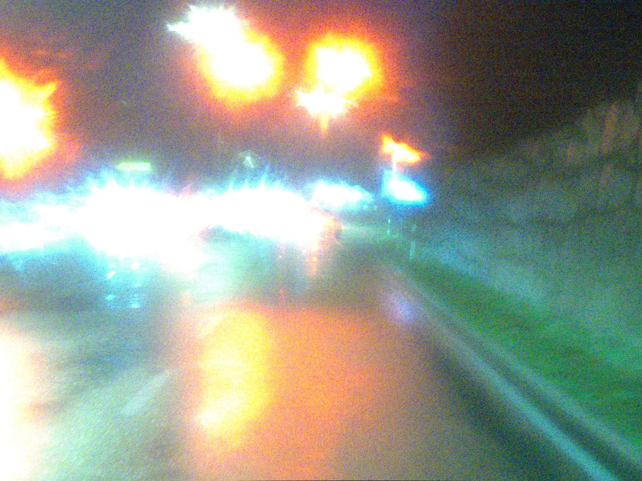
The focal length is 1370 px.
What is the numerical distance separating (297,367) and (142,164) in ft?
143

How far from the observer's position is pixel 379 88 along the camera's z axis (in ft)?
152

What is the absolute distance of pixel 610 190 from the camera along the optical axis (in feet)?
51.1

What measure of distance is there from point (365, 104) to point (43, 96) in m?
16.6

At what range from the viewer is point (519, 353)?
1407 cm

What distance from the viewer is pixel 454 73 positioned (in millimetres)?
46160

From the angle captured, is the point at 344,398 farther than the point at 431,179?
No

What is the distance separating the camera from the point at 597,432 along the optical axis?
9552 millimetres

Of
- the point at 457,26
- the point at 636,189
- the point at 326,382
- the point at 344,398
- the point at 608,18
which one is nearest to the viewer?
the point at 344,398

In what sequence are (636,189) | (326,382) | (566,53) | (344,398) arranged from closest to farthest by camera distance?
(344,398), (326,382), (636,189), (566,53)

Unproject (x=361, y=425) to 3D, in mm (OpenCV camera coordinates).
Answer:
(289, 1313, 9814)

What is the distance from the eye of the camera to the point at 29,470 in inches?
308

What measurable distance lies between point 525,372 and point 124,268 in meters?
44.0

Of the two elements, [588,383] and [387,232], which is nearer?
[588,383]

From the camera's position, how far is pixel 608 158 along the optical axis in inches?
627

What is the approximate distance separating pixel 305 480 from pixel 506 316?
34.1ft

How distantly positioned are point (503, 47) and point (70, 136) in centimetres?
2073

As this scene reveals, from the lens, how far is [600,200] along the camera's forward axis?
15.9 metres

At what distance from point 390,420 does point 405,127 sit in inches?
1451

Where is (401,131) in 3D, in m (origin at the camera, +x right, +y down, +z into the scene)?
(2.73, -3.68, 46.45)

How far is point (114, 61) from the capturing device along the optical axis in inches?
2182

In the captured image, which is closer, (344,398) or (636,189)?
(344,398)

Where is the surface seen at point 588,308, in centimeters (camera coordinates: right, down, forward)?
(307, 78, 1576)
